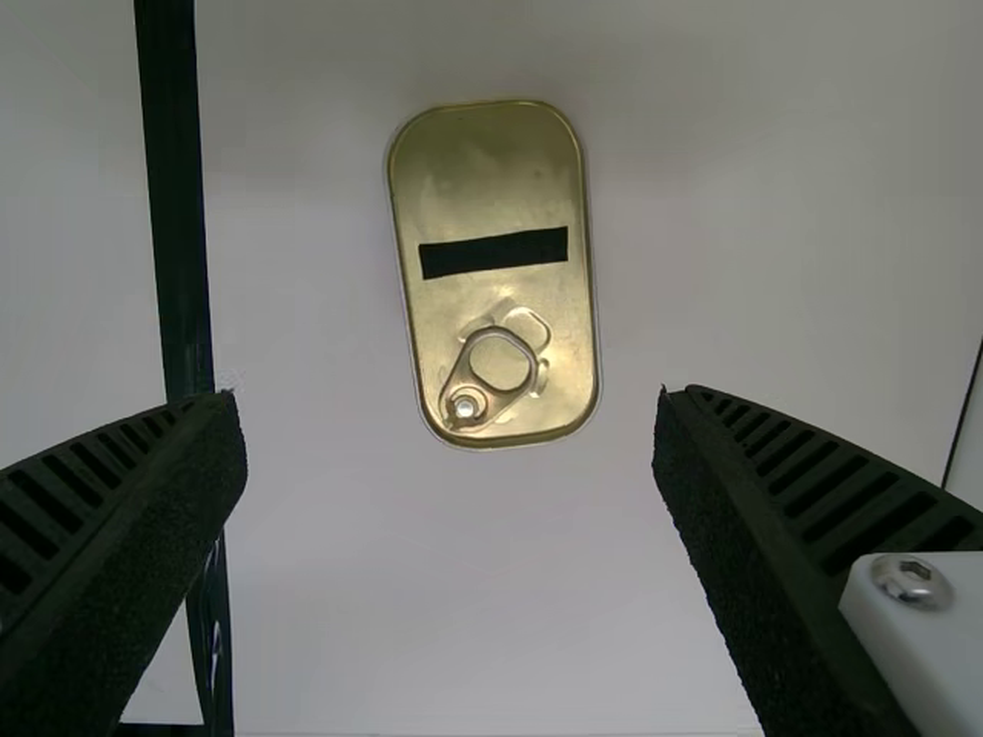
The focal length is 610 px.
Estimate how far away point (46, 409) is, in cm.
22.6
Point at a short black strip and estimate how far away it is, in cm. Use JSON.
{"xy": [495, 252], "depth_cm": 17.5}
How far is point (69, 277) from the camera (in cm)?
21.4
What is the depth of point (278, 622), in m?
0.255
